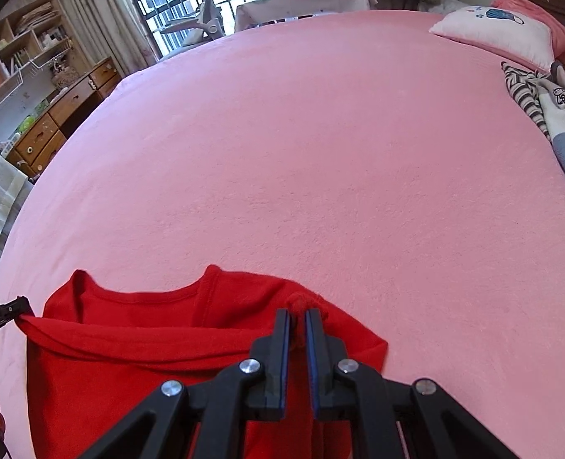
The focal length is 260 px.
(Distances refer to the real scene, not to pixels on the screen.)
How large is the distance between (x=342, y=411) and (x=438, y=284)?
0.449 ft

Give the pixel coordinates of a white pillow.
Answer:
(500, 32)

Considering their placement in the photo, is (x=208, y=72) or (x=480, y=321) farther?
(x=208, y=72)

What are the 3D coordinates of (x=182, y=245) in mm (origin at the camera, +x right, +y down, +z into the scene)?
(-94, 13, 229)

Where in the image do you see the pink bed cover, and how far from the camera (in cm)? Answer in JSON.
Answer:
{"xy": [338, 151], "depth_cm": 25.2}

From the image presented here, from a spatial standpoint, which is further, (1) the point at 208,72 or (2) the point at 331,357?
(1) the point at 208,72

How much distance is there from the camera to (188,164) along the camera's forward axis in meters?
0.30

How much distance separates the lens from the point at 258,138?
0.956 ft

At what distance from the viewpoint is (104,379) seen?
0.486ft

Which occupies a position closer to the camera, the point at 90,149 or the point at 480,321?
the point at 480,321

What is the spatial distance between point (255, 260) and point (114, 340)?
0.14m

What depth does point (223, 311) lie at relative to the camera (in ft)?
0.57

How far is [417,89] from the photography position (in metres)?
0.30

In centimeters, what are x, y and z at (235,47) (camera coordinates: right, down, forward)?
(-14.8, -54.6, 61.4)

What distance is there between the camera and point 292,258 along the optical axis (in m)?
0.20

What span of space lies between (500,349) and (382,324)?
9.9cm

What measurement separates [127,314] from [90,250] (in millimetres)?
138

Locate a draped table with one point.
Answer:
[300,6]

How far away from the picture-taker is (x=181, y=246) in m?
0.23

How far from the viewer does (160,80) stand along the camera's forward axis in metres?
0.61
